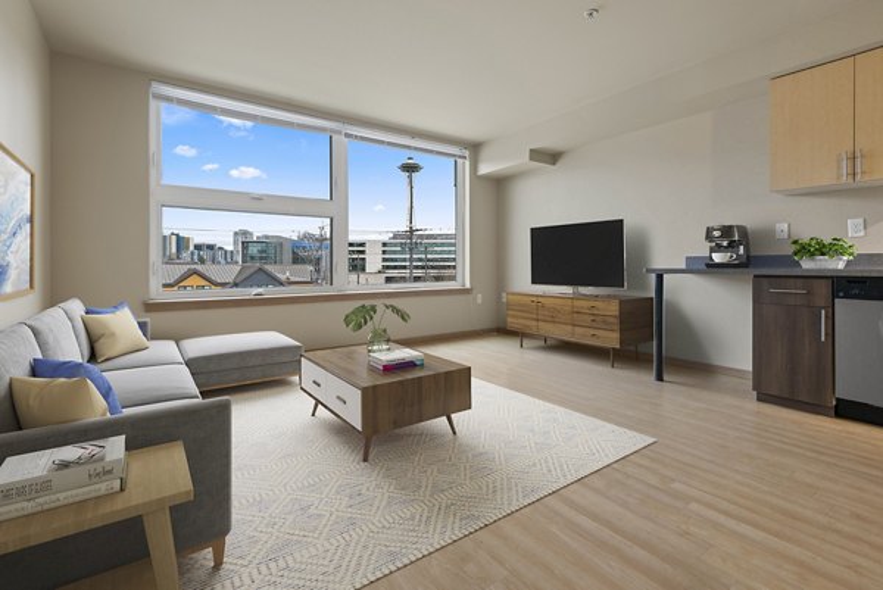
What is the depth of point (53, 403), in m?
1.232
